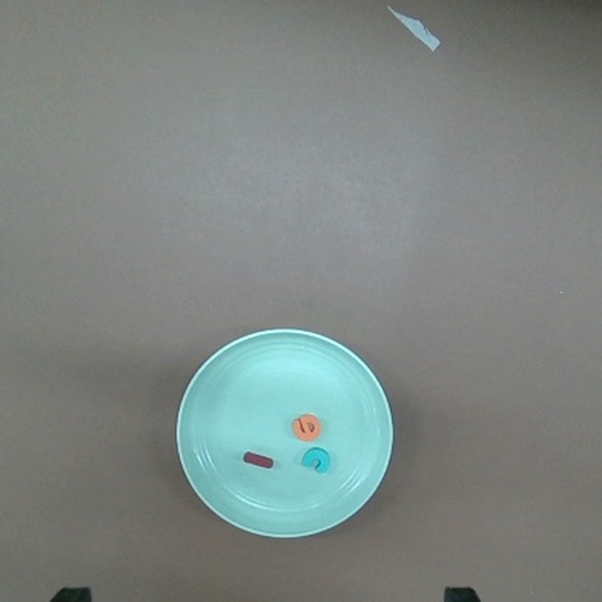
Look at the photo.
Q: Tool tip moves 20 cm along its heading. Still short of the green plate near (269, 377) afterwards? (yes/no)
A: yes
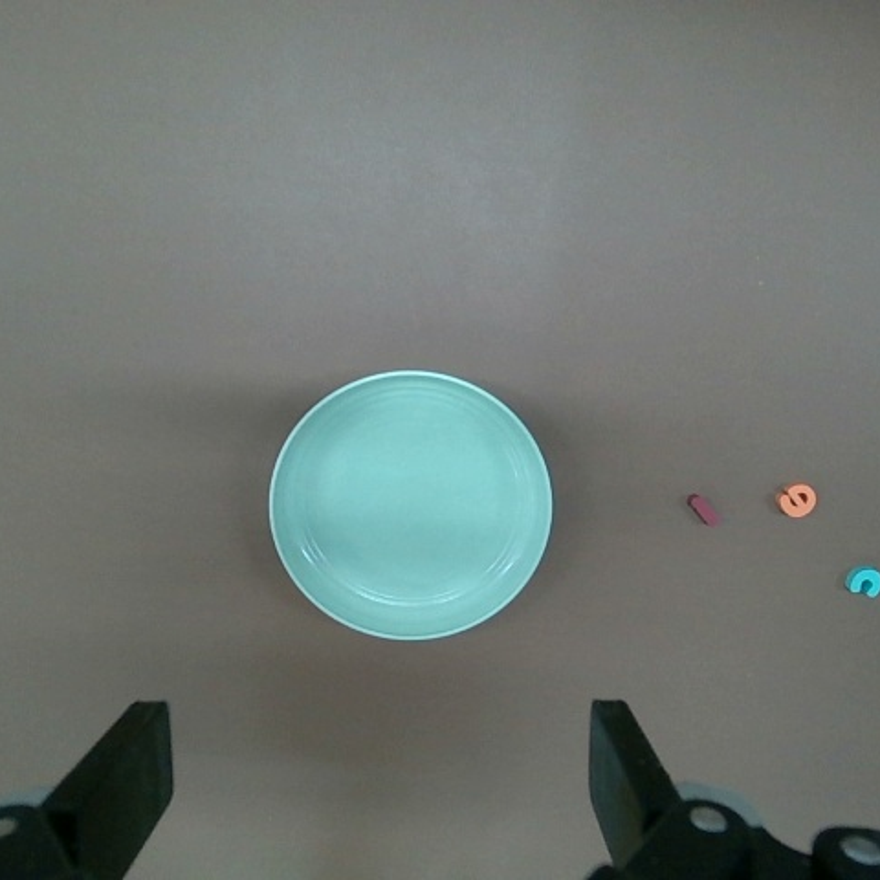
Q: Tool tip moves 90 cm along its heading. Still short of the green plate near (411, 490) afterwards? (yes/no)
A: no
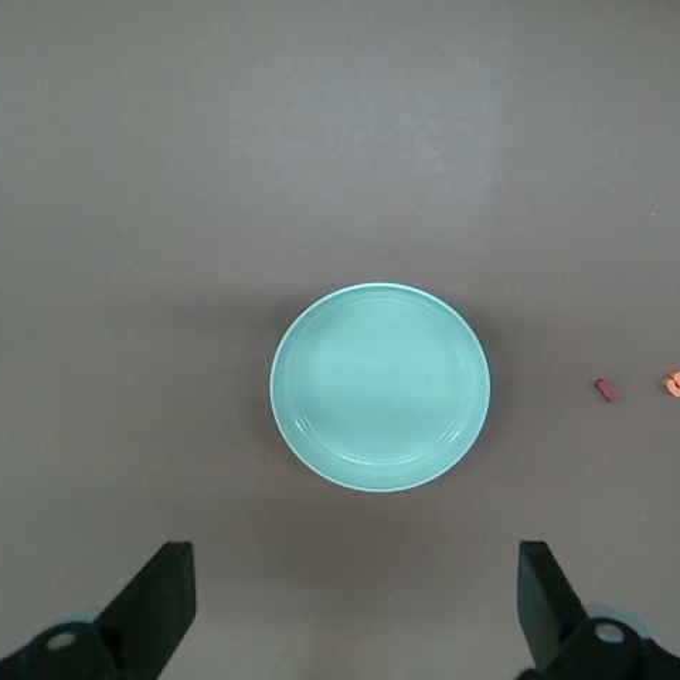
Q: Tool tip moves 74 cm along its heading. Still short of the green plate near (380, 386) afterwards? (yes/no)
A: no
